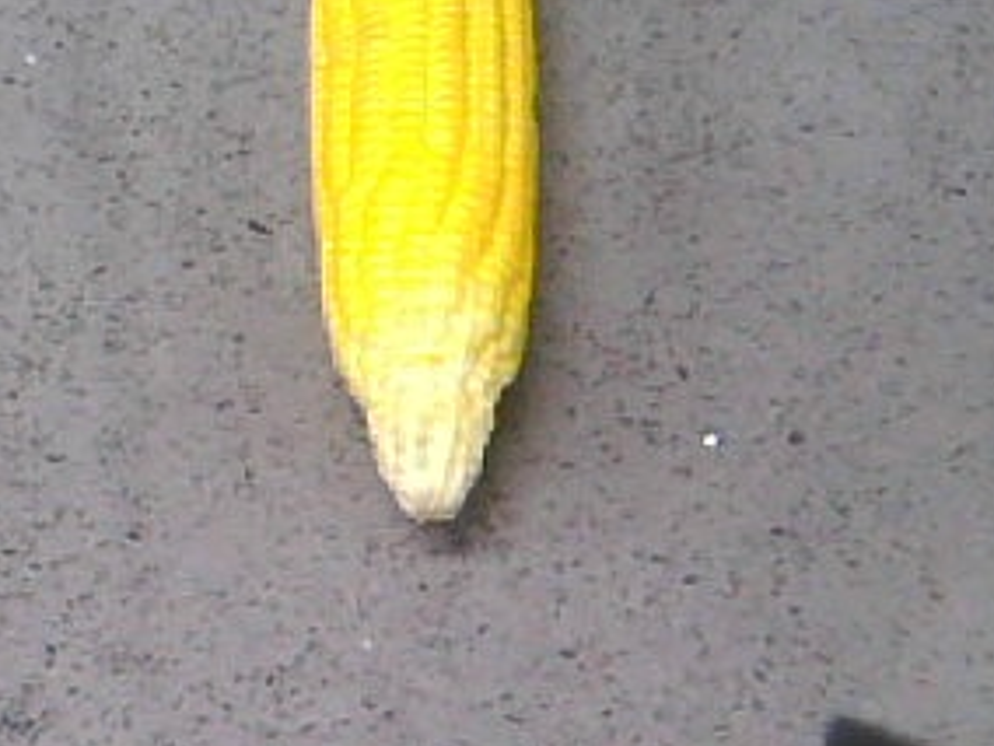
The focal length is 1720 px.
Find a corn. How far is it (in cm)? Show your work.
Pixel: (425, 50)
Edges: (316, 182), (533, 182)
Size in the image = 533 - 316 = 217 px
Real size ≈ 4.4 cm
Depth = focal length × real size / size in the image = 1720 × 4.4 / 217 = 34.9 cm
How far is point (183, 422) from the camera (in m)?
0.359
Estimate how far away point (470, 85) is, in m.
0.357
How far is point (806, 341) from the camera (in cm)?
37.2
